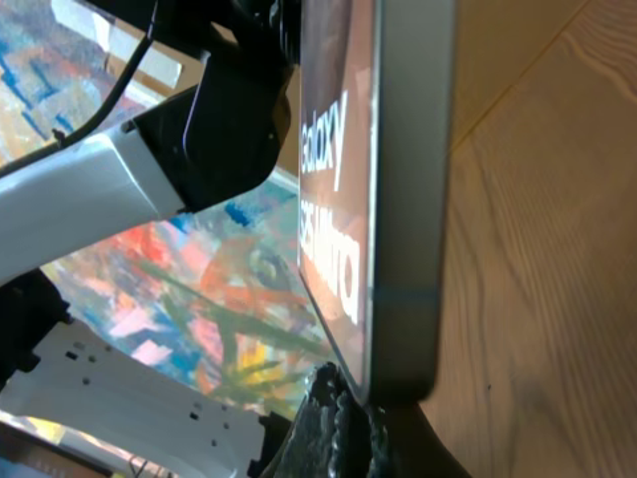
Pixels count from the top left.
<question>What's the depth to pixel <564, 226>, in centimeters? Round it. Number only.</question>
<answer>41</answer>
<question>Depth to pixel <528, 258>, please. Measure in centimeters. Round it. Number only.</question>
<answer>44</answer>
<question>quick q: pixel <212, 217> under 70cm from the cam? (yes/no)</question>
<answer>No.</answer>
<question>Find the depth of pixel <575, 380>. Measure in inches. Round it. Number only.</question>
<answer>12</answer>
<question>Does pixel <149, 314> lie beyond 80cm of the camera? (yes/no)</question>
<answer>Yes.</answer>
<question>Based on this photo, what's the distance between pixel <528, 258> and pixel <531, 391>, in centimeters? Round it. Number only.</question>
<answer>14</answer>
